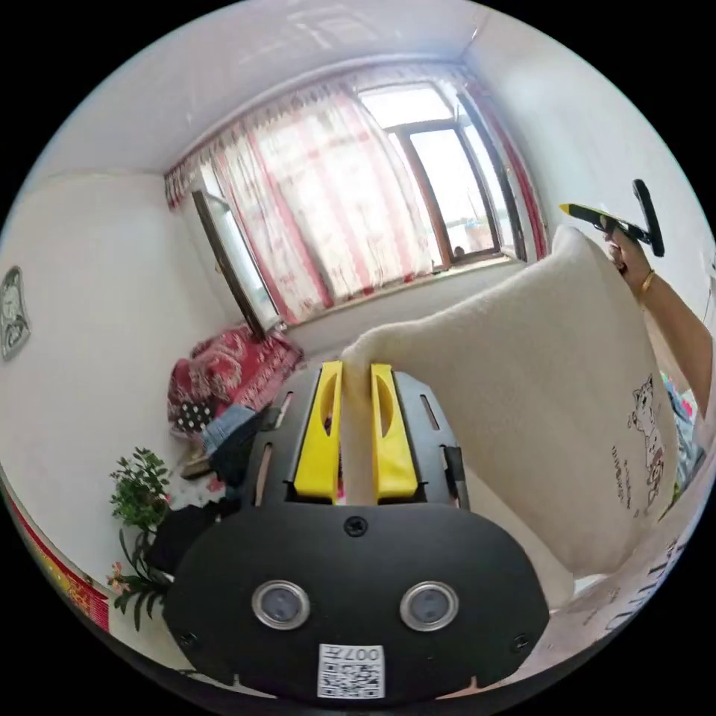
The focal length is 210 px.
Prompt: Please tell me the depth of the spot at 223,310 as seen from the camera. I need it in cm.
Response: About 198.5 cm from the camera.

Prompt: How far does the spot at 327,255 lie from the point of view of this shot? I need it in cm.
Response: Its depth is about 176.2 cm.

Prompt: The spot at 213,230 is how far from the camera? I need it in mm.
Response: Its depth is about 1235 mm.

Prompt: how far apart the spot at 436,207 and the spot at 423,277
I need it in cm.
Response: 72.3 cm

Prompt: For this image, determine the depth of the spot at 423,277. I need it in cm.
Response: The spot at 423,277 sits about 179.5 cm away.

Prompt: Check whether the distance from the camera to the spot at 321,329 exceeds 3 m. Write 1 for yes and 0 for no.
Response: 0

